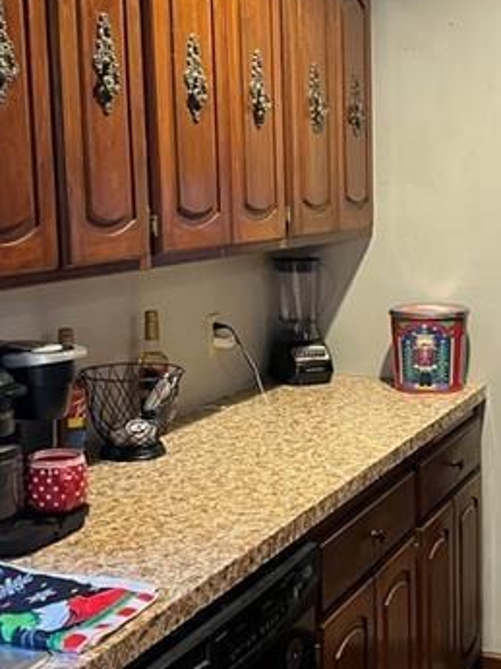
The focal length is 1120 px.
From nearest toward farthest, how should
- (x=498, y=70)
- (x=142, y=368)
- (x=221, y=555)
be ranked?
(x=221, y=555)
(x=142, y=368)
(x=498, y=70)

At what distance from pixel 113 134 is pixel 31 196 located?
265 mm

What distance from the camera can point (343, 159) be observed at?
3.04 metres

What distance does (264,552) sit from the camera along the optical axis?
6.14 ft

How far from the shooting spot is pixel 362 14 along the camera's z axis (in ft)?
10.3

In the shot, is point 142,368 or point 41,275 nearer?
point 41,275

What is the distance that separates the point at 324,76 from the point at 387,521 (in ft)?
3.85

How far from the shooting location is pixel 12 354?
190 cm

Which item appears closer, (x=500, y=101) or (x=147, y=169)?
(x=147, y=169)

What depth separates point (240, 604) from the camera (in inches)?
70.9

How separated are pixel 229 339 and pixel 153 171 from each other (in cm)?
93

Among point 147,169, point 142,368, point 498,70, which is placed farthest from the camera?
point 498,70

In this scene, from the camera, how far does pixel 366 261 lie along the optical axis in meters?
3.34

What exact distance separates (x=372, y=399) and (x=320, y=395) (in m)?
0.16

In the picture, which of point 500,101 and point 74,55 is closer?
point 74,55

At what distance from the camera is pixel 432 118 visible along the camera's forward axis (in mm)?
3194

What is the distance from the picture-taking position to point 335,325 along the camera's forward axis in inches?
134

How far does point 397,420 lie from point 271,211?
60 centimetres

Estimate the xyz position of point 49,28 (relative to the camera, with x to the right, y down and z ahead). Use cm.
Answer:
(-33, -50, 185)

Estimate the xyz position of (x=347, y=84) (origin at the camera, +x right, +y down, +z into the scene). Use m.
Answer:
(0.27, -0.69, 3.05)

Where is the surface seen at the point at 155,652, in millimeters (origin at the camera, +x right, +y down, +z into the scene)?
(-132, 449, 1599)

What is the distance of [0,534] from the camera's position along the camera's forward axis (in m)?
1.82

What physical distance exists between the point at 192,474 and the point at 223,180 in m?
0.63
